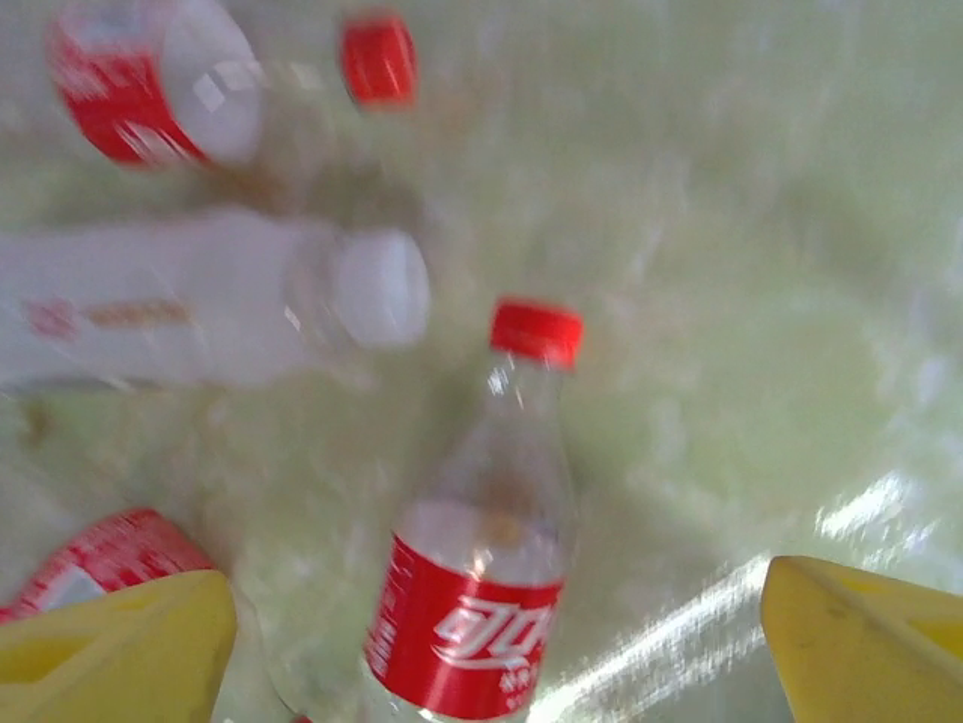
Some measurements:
Q: If a cloth were dragged sideways across the view toward the left, which would be the final one it met, the red cap at [533, 330] or the white bottle at [232, 294]?
A: the white bottle
Q: To put the red cap at [533, 330] on the opposite side of the white bottle at [232, 294] in the camera's view, should it be moved right or left?
A: left
